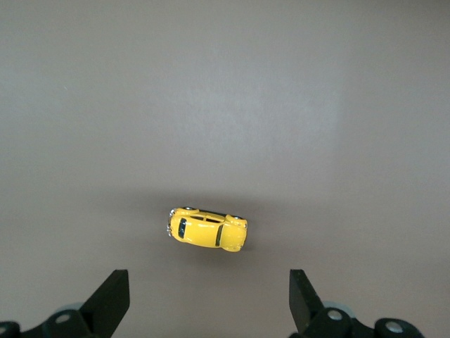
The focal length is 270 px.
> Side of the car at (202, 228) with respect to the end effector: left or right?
left
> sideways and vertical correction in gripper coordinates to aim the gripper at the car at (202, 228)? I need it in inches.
left by 0.9; down by 1.1
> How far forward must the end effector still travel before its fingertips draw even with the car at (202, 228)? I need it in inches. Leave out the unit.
7.4
